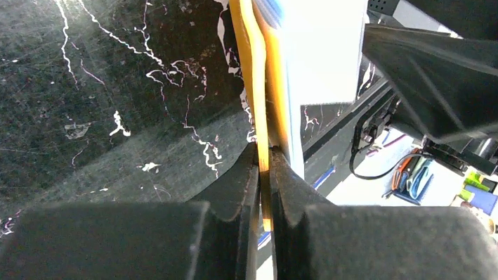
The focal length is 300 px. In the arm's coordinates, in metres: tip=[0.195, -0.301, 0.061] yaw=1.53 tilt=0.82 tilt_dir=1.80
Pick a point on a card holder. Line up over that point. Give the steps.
Card holder: at (259, 76)
Spot straight below the gripper: (204, 107)
Error right in the image ≈ -0.017 m (measured in the arm's xy plane; from this camera angle, the point appears right of the landing spot)
Error up in the image ≈ 0.055 m
Image right, in the arm's axes = (cos(yaw), sin(yaw)) = (cos(1.53), sin(1.53)) = (0.041, 0.999)
Image up, in the arm's axes = (-sin(yaw), cos(yaw)) = (-0.999, 0.041)
Move = error right * image right + error up * image up = -0.017 * (0.041, 0.999) + 0.055 * (-0.999, 0.041) = (-0.056, -0.015) m
Goal = tip + move = (0.195, -0.301) + (-0.056, -0.015) = (0.139, -0.316) m
Length of the move = sqrt((-0.056)^2 + (-0.015)^2) = 0.058 m
Lined up before the move (within 0.02 m)? 0.058 >= 0.02, so no
